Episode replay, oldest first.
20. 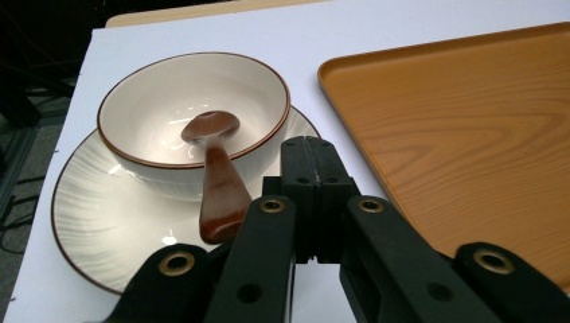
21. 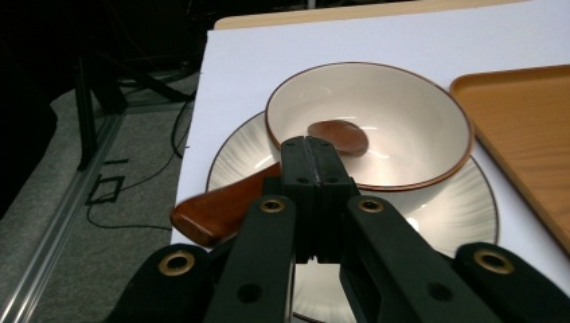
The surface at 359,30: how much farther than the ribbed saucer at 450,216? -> 209mm
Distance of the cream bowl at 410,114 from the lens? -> 201mm
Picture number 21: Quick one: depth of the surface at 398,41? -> 369mm
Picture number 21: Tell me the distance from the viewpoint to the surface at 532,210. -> 201mm
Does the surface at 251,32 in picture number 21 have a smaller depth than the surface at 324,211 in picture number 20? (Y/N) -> N
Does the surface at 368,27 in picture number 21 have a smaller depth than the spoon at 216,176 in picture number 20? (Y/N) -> N
